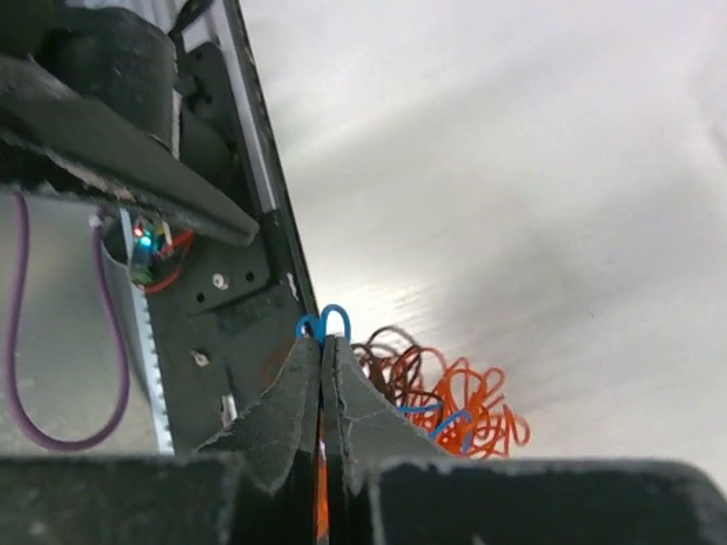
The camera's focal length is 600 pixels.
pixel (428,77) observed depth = 38 cm
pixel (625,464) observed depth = 3 cm
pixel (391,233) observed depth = 36 cm
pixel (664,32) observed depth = 33 cm
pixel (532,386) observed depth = 32 cm
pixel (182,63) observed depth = 44 cm
